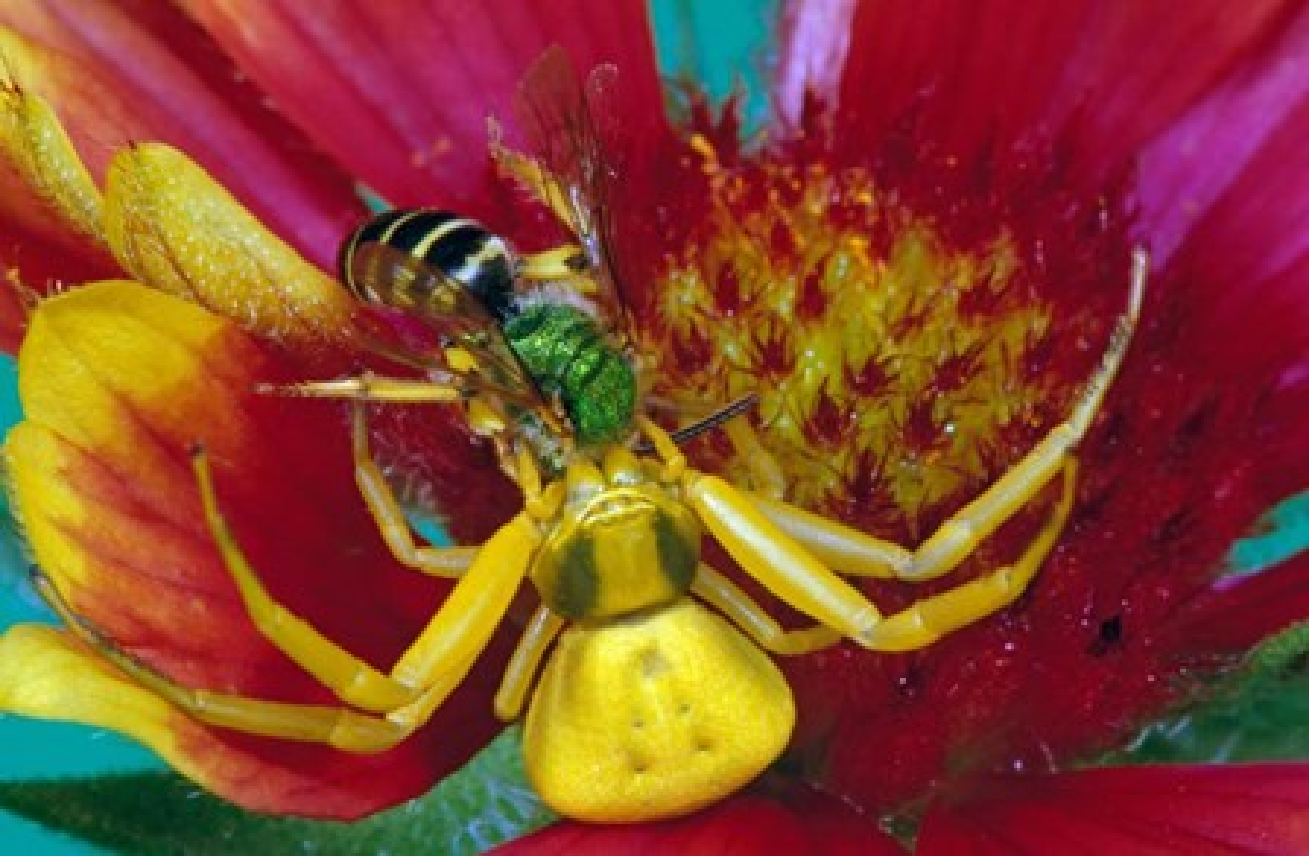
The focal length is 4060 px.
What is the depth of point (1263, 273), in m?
0.124
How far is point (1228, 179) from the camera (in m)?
0.127
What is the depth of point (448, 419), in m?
0.110
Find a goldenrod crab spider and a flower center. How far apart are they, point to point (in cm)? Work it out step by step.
Goldenrod crab spider: pixel (635, 612), depth: about 9.9 cm
Flower center: pixel (860, 337), depth: about 11.4 cm
Gap in the image plane: about 0.9 cm
Depth gap = 11.4 - 9.9 = 1.5 cm
Straight-line distance = sqrt(gap in the image plane^2 + depth gap^2) = sqrt(0.9^2 + 1.5^2) = 1.7 cm
